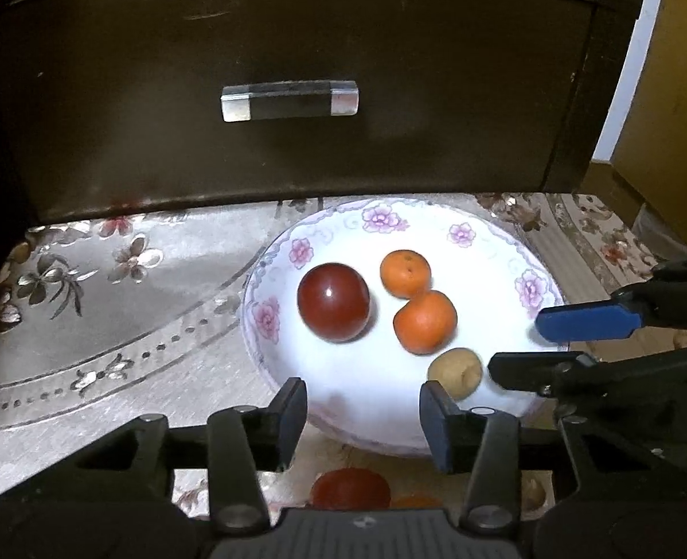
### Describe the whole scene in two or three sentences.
A white plate with pink and purple flowers holds a dark red round item, two orange ones and a small tan one. It sits on a shiny, pale floral covering in front of a dark panel with a handle. Black gripper parts reach in from the bottom and right, and one part on the right has a blue piece.

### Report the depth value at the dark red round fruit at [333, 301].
8.7 inches

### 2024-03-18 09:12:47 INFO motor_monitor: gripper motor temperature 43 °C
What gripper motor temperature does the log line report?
The log line reports a gripper motor temperature of 43 °C.

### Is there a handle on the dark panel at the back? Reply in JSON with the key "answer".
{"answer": "yes"}

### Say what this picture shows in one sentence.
A black gripper is in front of a flowered white plate holding a few round, fruit-like items.

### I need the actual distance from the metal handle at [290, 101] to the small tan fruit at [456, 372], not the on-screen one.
7.6 inches

